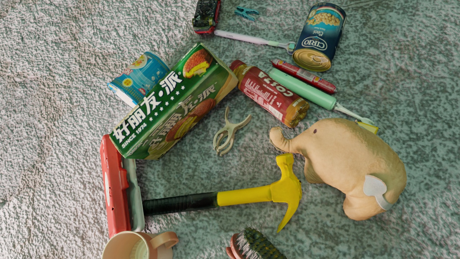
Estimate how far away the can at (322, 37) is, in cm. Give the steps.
Opposite edges: (331, 3), (308, 70)
Real size ≈ 13.7 cm
Apparent size = √((331 − 308)² + (70 − 3)²) = 71 px
Focal length ≈ 330 px
Depth = focal length × real size / apparent size = 330 × 13.7 / 71 = 63.7 cm
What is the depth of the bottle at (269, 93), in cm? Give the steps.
Opposite edges: (229, 66), (303, 118)
Real size ≈ 17.5 cm
Apparent size = √((303 − 229)² + (118 − 66)²) = 90 px
Depth = focal length × real size / apparent size = 330 × 17.5 / 90 = 64.2 cm
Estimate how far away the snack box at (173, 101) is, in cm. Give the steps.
Opposite edges: (123, 156), (220, 59)
Real size ≈ 25.6 cm
Apparent size = √((220 − 123)² + (156 − 59)²) = 137 px
Depth = focal length × real size / apparent size = 330 × 25.6 / 137 = 61.7 cm
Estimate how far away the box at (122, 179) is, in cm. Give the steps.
Opposite edges: (107, 134), (118, 232)
Real size ≈ 19.4 cm
Apparent size = √((118 − 107)² + (232 − 134)²) = 99 px
Depth = focal length × real size / apparent size = 330 × 19.4 / 99 = 64.7 cm
